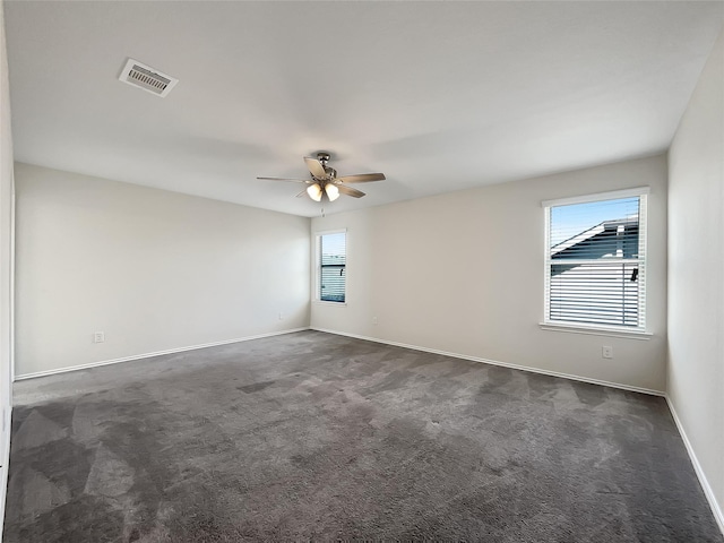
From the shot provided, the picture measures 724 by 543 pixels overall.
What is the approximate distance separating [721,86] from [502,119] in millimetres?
1187

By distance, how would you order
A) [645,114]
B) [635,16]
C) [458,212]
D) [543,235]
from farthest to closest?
[458,212] → [543,235] → [645,114] → [635,16]

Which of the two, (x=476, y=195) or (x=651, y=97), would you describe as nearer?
(x=651, y=97)

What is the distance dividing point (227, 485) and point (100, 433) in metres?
1.35

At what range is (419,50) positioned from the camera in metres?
1.76

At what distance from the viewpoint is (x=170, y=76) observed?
6.56 ft

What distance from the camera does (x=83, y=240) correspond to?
4027 millimetres

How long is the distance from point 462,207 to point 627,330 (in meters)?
2.45

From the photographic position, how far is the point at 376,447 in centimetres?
222

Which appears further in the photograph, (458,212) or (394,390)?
(458,212)

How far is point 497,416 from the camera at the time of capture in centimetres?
270

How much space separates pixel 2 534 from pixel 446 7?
327 centimetres

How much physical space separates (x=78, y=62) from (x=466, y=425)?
3.65 metres

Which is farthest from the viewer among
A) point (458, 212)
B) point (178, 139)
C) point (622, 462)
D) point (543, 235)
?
point (458, 212)

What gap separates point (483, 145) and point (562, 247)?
178 centimetres

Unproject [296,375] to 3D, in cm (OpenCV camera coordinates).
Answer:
(-79, 126, 379)

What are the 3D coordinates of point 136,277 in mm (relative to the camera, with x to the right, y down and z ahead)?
(-3240, 89, 4453)

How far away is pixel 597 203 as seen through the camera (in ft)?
11.8

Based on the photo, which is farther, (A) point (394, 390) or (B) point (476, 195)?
(B) point (476, 195)

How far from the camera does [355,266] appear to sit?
603 cm

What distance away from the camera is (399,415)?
2.71 metres

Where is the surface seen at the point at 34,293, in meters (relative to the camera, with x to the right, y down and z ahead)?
(-3.91, 0.26, 3.70)

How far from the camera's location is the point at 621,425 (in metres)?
2.53
